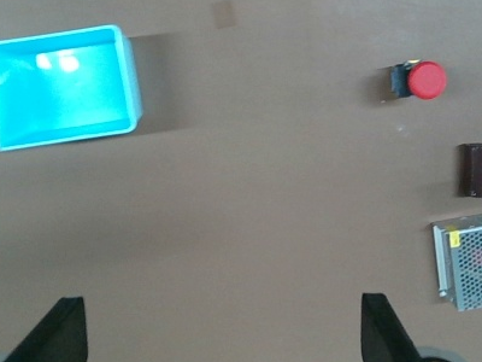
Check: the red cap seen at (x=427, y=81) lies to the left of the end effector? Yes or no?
no
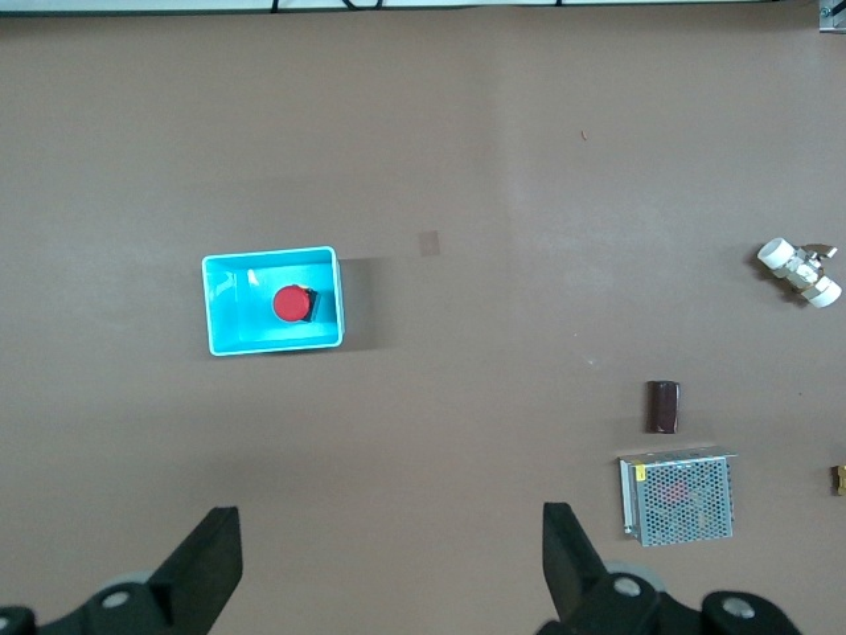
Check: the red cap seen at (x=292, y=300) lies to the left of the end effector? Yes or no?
yes
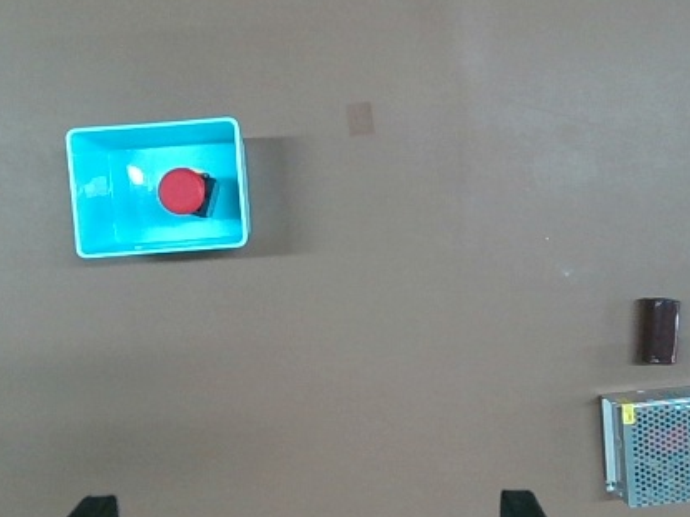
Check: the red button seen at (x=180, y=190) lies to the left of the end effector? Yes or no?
yes
